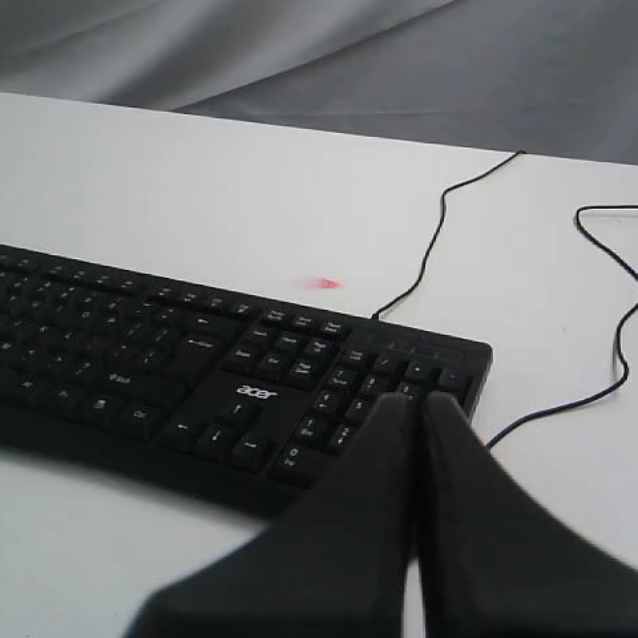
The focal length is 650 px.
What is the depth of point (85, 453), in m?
0.325
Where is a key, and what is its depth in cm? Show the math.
Pixel: (299, 465)
Opposite edges: (294, 483), (306, 448)
Apparent size = sqrt((306 - 294)^2 + (483 - 448)^2) = 37 px
Physical size ≈ 1.7 cm
Depth = focal length * physical size / apparent size = 650 * 1.7 / 37 = 29.9 cm
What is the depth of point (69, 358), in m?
0.371
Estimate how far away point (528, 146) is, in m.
1.238
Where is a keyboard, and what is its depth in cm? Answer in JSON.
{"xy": [226, 398], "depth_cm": 33.9}
